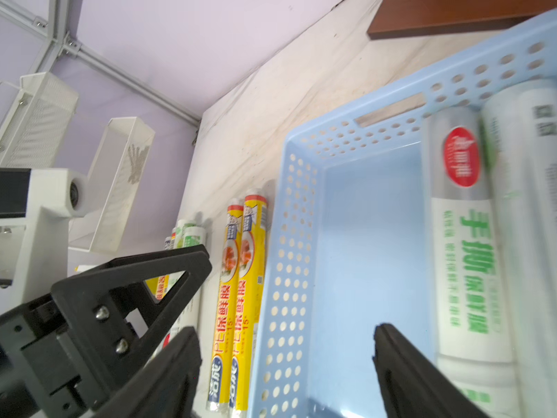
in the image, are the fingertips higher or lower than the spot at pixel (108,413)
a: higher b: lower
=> a: higher
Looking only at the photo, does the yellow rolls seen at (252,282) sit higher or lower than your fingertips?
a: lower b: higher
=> b: higher
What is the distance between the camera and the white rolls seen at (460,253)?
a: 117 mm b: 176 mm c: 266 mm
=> b: 176 mm
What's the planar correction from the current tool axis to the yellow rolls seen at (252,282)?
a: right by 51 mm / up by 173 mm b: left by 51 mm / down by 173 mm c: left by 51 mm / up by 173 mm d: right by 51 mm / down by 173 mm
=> b: left by 51 mm / down by 173 mm
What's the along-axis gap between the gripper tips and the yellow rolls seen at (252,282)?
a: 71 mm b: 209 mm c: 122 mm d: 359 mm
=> b: 209 mm
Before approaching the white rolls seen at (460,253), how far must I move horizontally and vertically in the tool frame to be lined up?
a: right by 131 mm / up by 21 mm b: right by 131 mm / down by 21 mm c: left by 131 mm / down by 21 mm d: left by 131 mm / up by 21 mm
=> b: right by 131 mm / down by 21 mm
